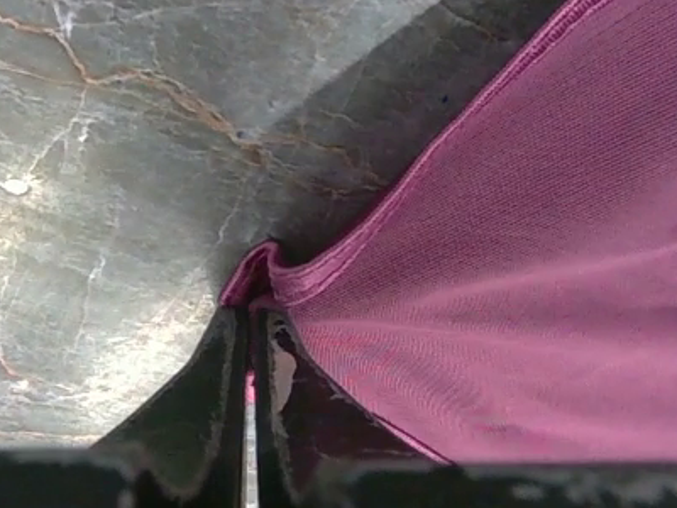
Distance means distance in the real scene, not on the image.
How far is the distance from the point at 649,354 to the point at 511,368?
0.03m

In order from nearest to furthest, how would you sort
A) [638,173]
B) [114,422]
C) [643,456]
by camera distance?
[638,173] < [114,422] < [643,456]

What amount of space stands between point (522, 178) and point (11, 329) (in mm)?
104

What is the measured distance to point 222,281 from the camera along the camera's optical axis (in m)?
0.14

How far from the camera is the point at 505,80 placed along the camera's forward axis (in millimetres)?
116

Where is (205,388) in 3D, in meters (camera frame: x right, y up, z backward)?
(-0.018, -0.018, -0.097)

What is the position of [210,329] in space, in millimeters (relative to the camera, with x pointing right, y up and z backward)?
(-22, -13, -124)

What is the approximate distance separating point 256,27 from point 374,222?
46 millimetres

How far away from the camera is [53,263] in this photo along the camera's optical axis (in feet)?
0.43

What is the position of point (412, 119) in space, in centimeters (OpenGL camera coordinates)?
(1.2, 2.2, -12.0)

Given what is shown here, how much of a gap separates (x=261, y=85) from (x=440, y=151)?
3.3 cm

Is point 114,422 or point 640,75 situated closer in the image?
point 640,75

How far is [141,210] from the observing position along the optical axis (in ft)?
0.41

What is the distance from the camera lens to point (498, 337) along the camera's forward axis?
167 millimetres

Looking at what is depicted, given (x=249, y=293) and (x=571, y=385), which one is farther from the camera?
(x=571, y=385)

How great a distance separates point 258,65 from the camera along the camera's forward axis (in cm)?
10.8

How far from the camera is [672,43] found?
0.383 ft

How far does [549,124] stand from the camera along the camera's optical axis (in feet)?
0.41

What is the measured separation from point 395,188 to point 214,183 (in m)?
0.03

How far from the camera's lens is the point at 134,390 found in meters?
0.16

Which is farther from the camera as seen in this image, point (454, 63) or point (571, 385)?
point (571, 385)

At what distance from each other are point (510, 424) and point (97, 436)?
0.336 feet

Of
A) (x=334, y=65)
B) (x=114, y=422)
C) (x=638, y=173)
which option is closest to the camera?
(x=334, y=65)
